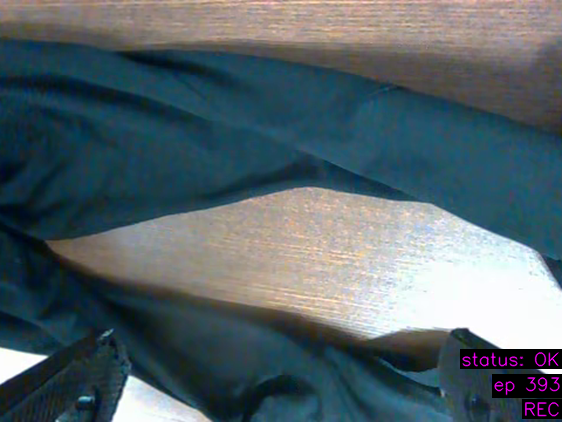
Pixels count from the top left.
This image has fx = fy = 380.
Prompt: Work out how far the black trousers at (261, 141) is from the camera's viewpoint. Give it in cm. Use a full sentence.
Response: The distance between the camera and the black trousers at (261, 141) comes out to 26.8cm.

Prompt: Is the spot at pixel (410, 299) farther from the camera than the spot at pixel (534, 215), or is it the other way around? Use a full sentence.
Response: Given the spot at pixel (410, 299) and the spot at pixel (534, 215), the farther one from the lens is the spot at pixel (410, 299).

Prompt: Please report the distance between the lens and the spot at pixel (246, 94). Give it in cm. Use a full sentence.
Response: The distance between the camera and the spot at pixel (246, 94) comes out to 26.1cm.

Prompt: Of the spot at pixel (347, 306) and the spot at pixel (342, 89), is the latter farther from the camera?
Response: no

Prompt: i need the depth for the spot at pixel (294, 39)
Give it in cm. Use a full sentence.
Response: The z-distance from the camera to the spot at pixel (294, 39) is 25.0cm.

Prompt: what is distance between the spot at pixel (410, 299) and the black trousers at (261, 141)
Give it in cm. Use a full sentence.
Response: Between the spot at pixel (410, 299) and the black trousers at (261, 141), the distance is 15.4cm.

